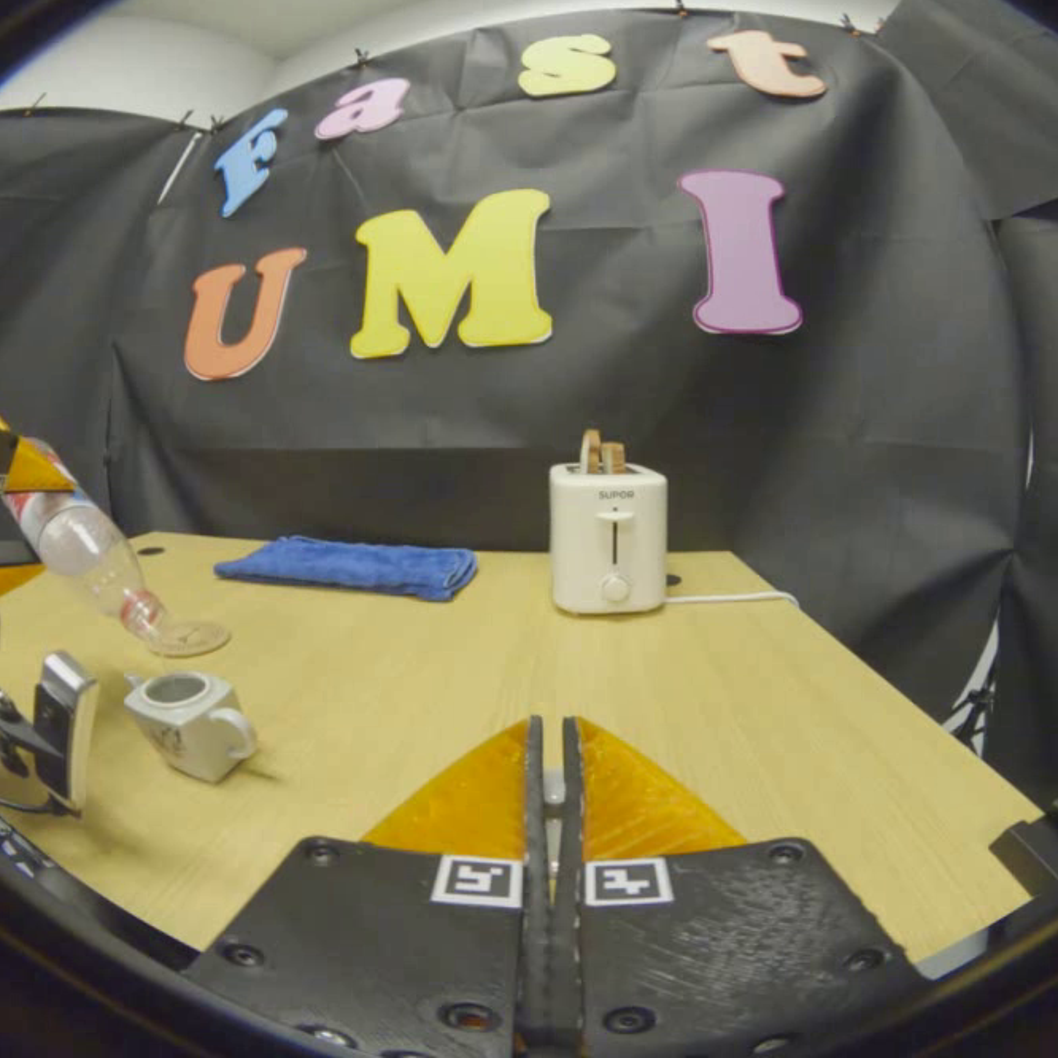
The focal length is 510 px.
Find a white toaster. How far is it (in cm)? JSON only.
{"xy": [609, 537], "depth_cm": 49.8}
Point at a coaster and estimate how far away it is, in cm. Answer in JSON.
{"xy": [186, 640], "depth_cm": 36.7}
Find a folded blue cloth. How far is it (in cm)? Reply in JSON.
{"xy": [350, 566], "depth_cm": 60.5}
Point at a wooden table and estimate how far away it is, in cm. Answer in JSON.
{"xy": [652, 709], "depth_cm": 31.7}
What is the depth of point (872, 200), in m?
0.525
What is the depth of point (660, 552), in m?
0.510
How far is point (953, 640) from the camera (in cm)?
56.7
